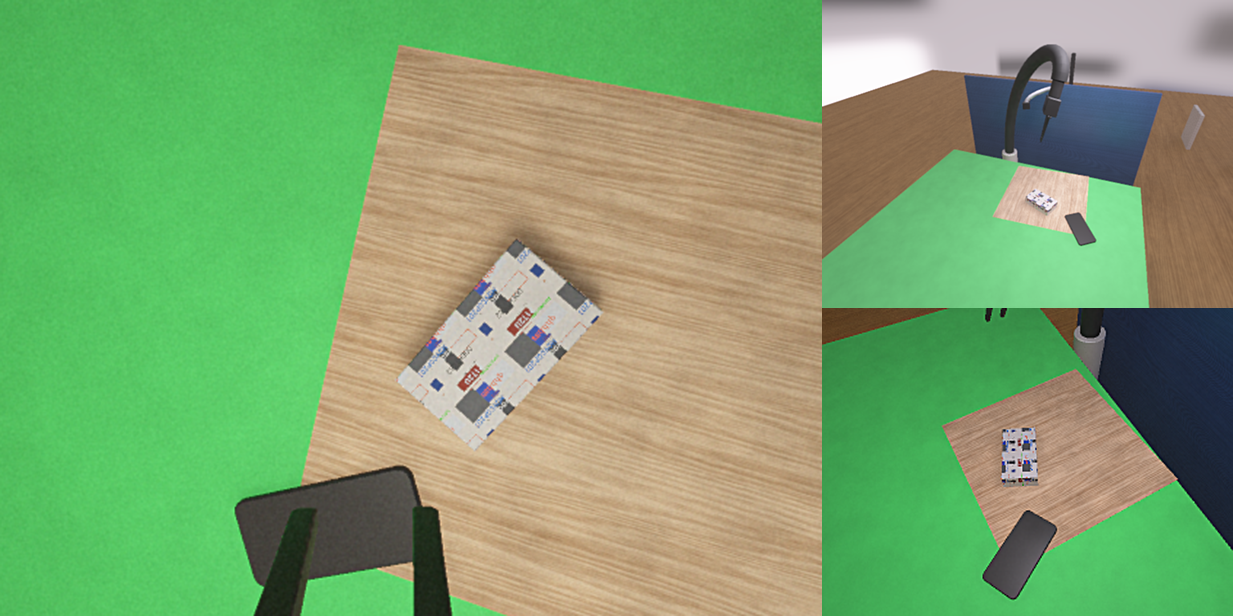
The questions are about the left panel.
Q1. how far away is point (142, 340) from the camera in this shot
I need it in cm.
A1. 50.7 cm

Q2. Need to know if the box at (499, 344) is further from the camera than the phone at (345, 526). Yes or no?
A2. no

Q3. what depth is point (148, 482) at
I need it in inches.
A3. 20.4 in

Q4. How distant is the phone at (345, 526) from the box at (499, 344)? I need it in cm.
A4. 19.2 cm

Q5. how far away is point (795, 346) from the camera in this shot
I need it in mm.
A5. 399 mm

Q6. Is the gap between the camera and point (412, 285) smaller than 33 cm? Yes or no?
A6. no

